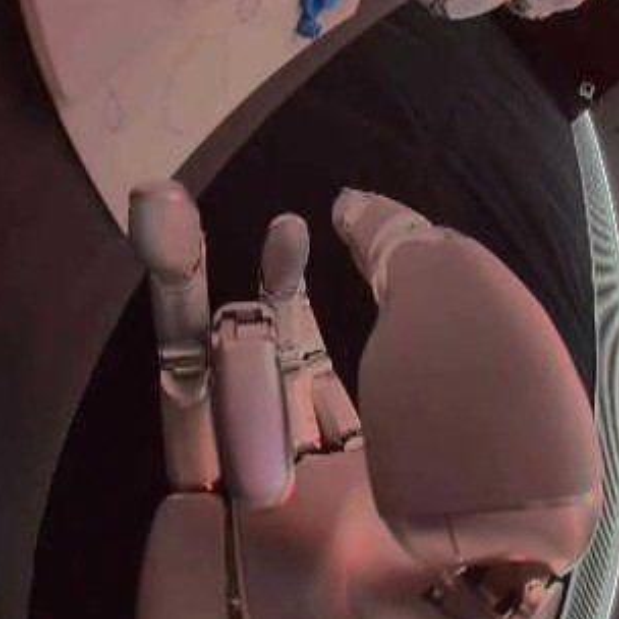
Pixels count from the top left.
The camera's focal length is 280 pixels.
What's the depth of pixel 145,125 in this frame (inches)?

5.9 in.

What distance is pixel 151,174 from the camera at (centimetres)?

18.6 cm.

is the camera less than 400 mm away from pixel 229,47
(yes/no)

Yes.

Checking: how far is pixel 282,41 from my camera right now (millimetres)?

227 mm.

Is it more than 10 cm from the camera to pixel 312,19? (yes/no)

Yes.

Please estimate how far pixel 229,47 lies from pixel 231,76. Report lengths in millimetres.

29 mm.

